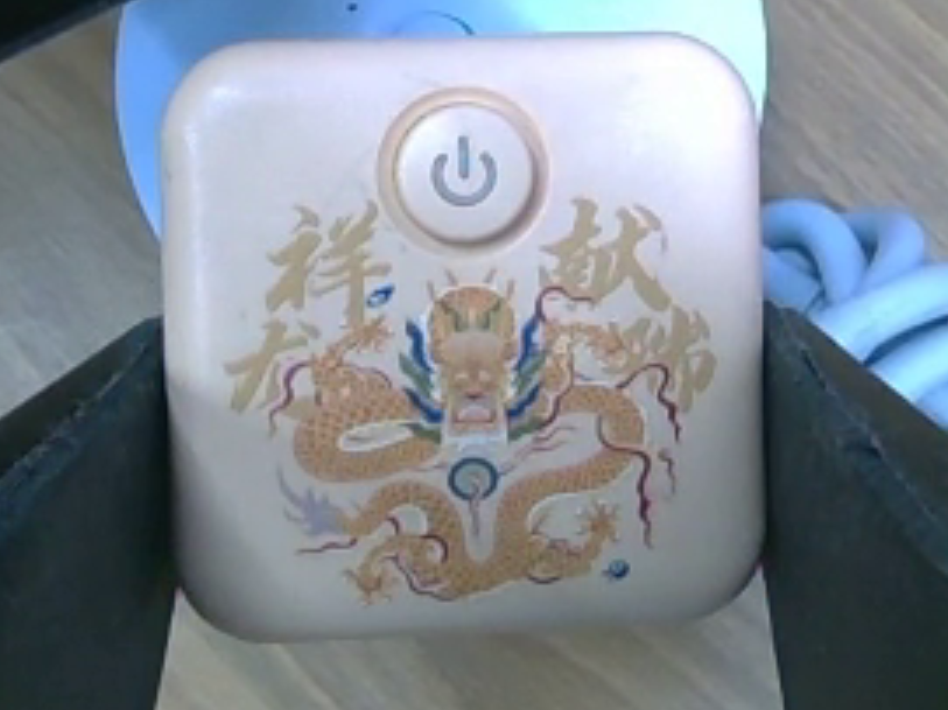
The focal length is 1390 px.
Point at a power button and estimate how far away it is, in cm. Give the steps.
Pixel: (467, 173)
Edge pixels: (465, 99), (465, 243)
Apparent span = 243 − 99 = 144 px
True span ≈ 1.3 cm
Distance = focal length × true span / apparent span = 1390 × 1.3 / 144 = 12.5 cm
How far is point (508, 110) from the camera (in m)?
0.127
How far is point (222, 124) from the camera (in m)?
0.126
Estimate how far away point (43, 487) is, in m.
0.099
